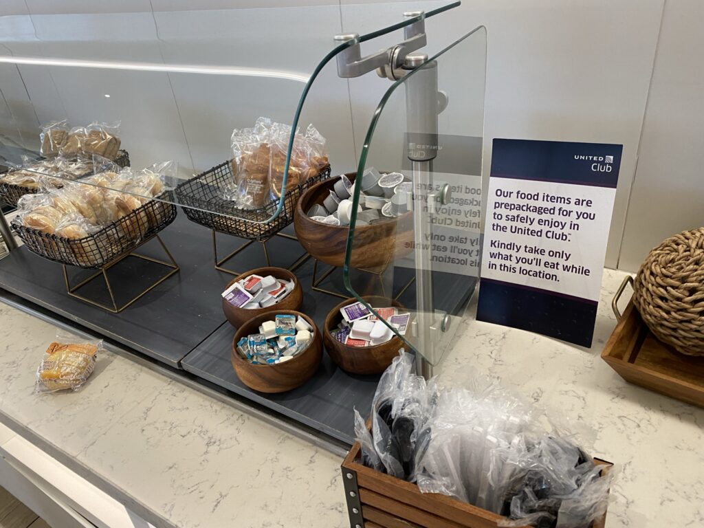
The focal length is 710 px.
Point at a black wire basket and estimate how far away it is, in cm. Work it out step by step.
Pixel: (104, 237)
Endpoints: (34, 253), (174, 217)
Span in pixels = √((174 − 34)² + (253 − 217)²) = 145 px
Actual span ≈ 24.3 cm
Distance = focal length × actual span ÷ span in pixels = 710 × 24.3 ÷ 145 = 119.0 cm
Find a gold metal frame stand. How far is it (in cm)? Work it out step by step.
Pixel: (107, 280)
Endpoints: (70, 295), (173, 258)
Span in pixels = √((173 − 70)² + (295 − 258)²) = 109 px
Actual span ≈ 20.0 cm
Distance = focal length × actual span ÷ span in pixels = 710 × 20.0 ÷ 109 = 130.3 cm
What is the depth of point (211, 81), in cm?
97.1
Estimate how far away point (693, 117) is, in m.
1.03
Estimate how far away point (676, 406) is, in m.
0.96
